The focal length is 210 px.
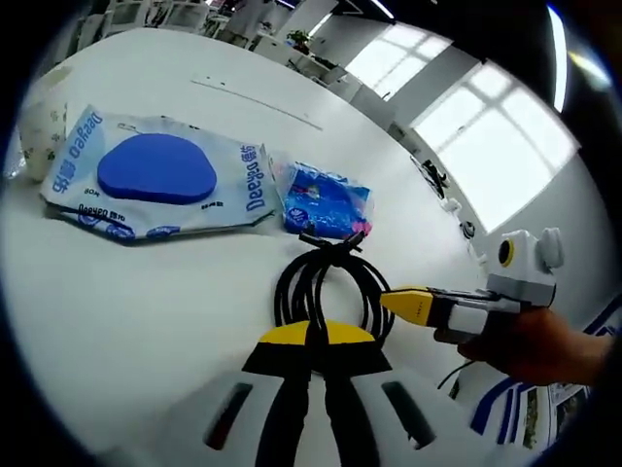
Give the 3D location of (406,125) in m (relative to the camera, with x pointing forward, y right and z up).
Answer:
(2.407, 1.247, 1.479)

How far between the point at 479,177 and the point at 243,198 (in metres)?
2.516

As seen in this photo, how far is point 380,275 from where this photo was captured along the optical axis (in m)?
0.205

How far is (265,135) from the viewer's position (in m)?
0.262

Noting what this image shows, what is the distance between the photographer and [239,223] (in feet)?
0.496

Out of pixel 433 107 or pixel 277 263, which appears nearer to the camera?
pixel 277 263

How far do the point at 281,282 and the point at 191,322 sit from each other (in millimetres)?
73

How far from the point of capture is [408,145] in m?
2.131

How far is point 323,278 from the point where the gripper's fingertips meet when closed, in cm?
5.2

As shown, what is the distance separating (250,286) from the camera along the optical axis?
0.461ft

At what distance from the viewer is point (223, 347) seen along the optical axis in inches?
4.10

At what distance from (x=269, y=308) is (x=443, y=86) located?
324.7 centimetres

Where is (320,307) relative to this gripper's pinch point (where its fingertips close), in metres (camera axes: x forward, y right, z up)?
(0.034, 0.005, -0.011)

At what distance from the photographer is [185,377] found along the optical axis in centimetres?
7.8

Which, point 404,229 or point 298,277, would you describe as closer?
point 298,277

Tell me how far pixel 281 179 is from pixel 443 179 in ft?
5.163

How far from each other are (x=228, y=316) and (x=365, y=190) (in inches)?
8.97

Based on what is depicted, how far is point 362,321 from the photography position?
0.613 feet

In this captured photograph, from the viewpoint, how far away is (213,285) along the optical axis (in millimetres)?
123

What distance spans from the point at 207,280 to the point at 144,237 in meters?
0.054

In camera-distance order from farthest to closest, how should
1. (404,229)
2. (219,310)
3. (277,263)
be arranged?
(404,229) > (277,263) > (219,310)

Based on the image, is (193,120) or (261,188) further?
(193,120)

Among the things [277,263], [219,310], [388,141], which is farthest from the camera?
[388,141]

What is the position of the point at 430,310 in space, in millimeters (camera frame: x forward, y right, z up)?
(140, 91, -64)

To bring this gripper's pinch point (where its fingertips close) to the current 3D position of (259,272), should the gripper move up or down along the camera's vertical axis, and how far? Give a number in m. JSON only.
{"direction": "up", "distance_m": 0.019}

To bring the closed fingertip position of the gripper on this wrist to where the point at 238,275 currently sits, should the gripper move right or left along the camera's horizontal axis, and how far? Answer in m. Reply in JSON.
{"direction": "left", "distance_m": 0.054}

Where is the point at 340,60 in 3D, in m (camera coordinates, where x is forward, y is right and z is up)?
(3.488, 0.532, 3.920)
